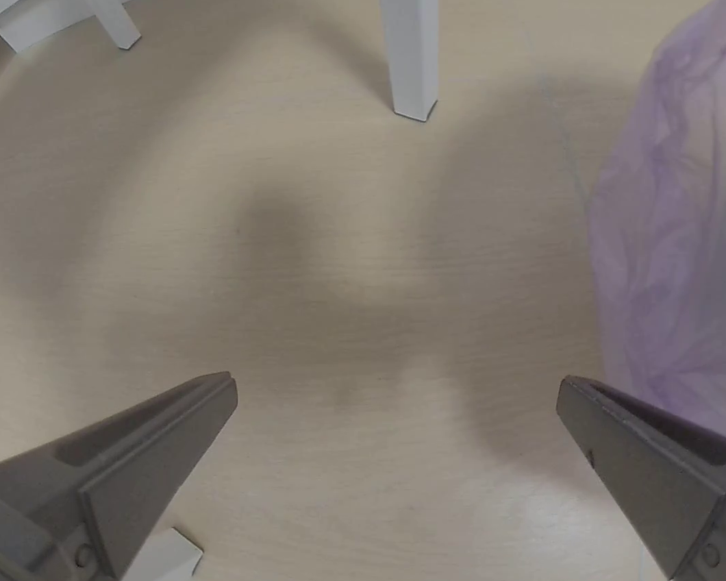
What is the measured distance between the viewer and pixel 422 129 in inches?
8.87

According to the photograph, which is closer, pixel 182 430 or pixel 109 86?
pixel 182 430

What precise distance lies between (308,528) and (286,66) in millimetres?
332

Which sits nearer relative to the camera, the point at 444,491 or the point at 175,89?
the point at 444,491

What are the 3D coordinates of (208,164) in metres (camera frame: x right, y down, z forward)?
(-0.120, -0.091, 0.249)

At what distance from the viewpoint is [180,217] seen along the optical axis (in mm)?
241

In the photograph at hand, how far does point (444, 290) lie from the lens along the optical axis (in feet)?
0.657

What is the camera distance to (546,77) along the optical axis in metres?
0.219

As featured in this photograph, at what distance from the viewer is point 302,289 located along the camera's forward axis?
0.215 metres

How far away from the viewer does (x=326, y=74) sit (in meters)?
0.252

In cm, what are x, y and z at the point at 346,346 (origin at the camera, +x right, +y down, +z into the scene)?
(-0.9, 3.1, 20.3)

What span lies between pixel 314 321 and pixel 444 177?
0.121 meters

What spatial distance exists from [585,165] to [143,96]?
395mm

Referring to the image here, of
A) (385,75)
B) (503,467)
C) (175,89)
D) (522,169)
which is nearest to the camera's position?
(503,467)

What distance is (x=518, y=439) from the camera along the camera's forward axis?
177mm

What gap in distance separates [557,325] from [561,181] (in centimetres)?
9.3

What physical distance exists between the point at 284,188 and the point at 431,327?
0.435ft

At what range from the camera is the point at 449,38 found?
241 millimetres

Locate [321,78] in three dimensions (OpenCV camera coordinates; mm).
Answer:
(-36, -168, 251)

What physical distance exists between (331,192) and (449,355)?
124mm

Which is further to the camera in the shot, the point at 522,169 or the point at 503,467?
the point at 522,169

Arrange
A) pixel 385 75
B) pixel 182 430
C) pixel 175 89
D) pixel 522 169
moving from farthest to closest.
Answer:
pixel 175 89 → pixel 385 75 → pixel 522 169 → pixel 182 430

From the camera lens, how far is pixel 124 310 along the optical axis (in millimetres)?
232
